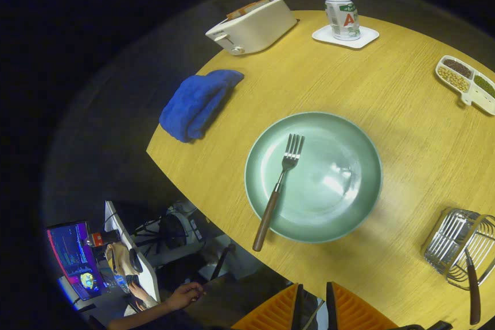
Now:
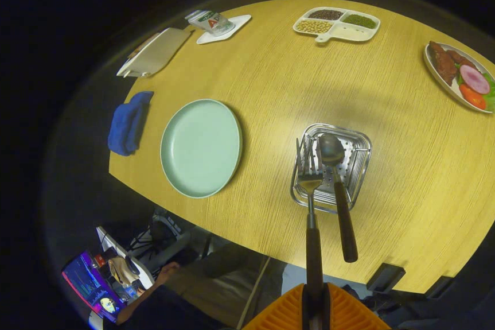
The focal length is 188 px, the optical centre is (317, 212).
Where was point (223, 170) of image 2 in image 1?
[337, 215]
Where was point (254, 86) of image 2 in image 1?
[397, 126]
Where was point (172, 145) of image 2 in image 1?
[267, 156]
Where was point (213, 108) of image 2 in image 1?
[346, 131]
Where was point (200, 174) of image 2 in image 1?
[298, 209]
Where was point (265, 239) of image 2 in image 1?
hidden
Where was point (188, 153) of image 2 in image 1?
[288, 175]
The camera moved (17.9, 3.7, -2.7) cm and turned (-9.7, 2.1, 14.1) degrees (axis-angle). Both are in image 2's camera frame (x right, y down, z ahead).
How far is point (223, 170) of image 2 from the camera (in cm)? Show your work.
In image 1: (337, 215)
Lens distortion: too large to triangulate
Depth ≈ 29.4 cm
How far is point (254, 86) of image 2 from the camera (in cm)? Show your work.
In image 1: (397, 126)
Lens distortion: too large to triangulate
Depth ≈ 24.4 cm
